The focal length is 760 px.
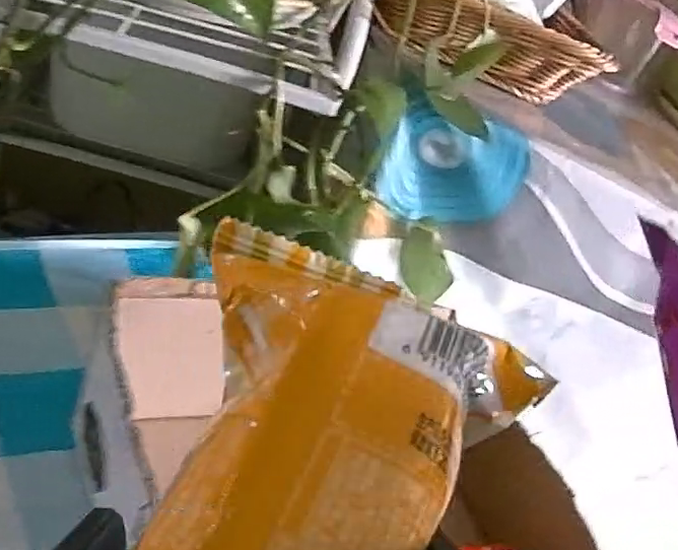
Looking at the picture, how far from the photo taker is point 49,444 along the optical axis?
0.322 metres

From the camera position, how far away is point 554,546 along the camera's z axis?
326 mm

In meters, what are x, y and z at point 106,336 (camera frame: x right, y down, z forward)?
(-0.090, 0.023, 0.283)

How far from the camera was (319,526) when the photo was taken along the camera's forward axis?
10.8 cm

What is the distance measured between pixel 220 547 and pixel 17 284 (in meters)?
0.352

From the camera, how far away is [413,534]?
113 millimetres

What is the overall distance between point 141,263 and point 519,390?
0.366 metres

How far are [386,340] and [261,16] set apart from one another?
0.696ft

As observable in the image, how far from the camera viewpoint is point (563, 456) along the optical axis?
641 millimetres

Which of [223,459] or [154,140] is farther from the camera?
[154,140]

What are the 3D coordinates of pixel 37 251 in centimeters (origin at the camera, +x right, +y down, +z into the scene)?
(-18.6, -1.7, 44.3)

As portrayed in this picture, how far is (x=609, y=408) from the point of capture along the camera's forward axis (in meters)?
0.610

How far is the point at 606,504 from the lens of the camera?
684mm

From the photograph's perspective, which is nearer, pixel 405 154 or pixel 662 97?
pixel 405 154

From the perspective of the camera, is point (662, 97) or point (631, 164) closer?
point (631, 164)

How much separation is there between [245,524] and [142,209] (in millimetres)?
755

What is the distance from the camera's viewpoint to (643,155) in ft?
1.875

